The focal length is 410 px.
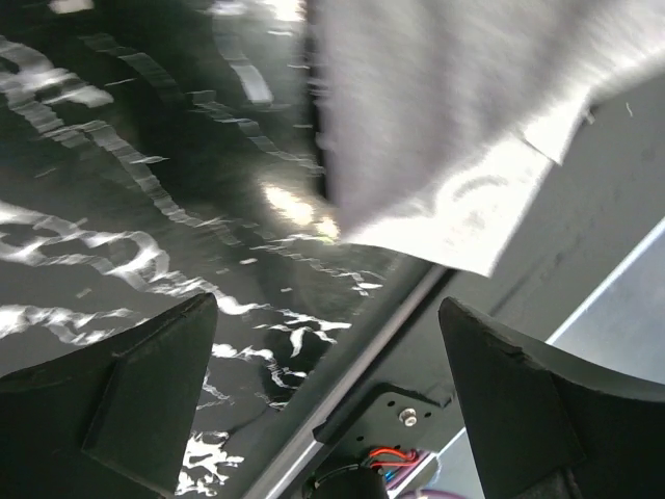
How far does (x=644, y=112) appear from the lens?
24.3 cm

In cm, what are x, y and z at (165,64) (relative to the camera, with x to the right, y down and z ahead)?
(-7.1, -8.0, 17.0)

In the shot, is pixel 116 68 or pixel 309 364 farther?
pixel 309 364

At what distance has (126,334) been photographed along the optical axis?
10.1 centimetres

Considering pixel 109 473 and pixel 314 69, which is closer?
pixel 109 473

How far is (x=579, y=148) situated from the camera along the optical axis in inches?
9.55

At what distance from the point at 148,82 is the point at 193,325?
112 mm

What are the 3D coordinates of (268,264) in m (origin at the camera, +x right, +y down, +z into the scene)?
(-0.037, 0.006, 0.229)

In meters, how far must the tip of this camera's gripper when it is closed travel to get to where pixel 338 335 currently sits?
0.124

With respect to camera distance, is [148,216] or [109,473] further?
[148,216]

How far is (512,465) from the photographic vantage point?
9.2cm

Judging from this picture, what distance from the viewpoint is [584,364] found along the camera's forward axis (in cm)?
8.5

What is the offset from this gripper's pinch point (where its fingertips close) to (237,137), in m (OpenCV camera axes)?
(-0.044, -0.074, 0.042)

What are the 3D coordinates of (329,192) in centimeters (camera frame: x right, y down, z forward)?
(-0.2, -3.2, 21.7)

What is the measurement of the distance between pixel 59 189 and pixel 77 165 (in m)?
0.014

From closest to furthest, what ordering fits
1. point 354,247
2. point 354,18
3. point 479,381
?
point 479,381 < point 354,18 < point 354,247

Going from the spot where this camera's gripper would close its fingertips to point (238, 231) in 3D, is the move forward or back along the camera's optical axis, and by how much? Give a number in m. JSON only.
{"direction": "forward", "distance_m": 0.065}

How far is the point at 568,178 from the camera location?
0.251m

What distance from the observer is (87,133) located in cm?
17.4

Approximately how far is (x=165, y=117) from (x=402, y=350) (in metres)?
0.210

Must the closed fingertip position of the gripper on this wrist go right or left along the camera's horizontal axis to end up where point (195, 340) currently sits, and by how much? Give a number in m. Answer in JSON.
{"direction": "left", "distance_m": 0.041}

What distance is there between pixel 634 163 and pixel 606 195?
2.5 centimetres

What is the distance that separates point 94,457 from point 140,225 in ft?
0.477

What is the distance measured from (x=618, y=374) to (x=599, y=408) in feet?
0.073

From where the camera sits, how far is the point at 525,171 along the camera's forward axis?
22.5 cm

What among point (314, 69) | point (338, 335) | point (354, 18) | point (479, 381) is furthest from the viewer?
point (338, 335)

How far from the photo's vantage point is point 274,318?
0.814 feet
